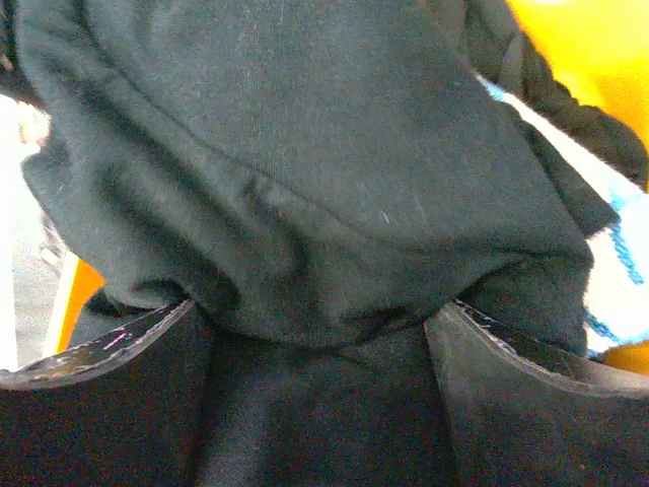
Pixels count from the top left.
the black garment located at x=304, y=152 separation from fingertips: 6.6 cm
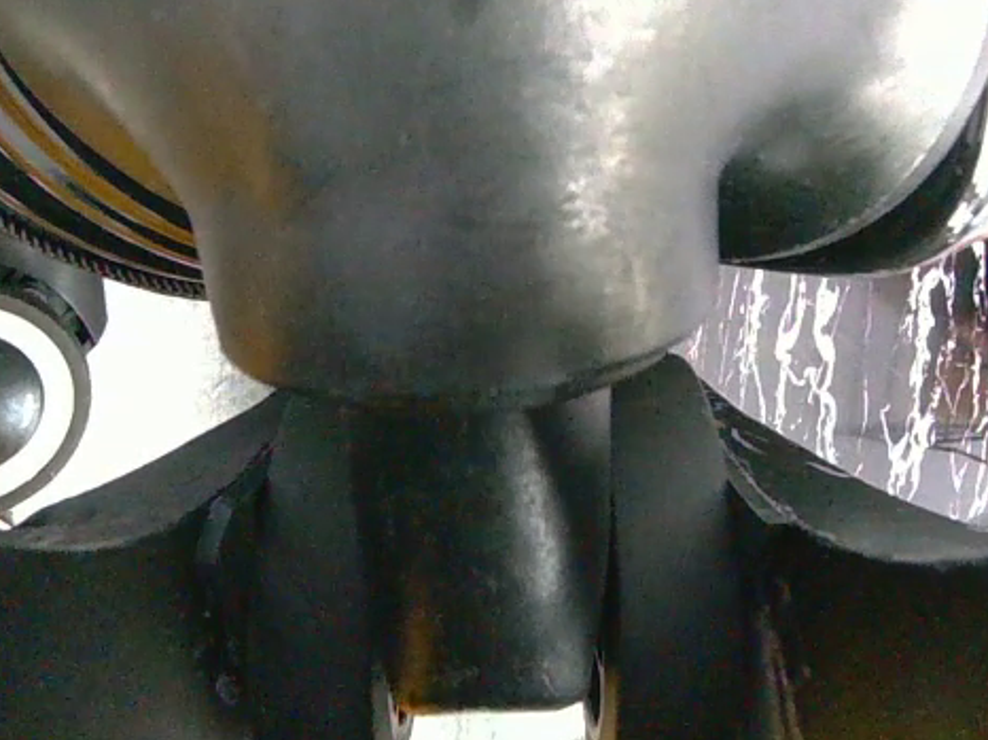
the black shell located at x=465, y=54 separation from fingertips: 9.6 cm
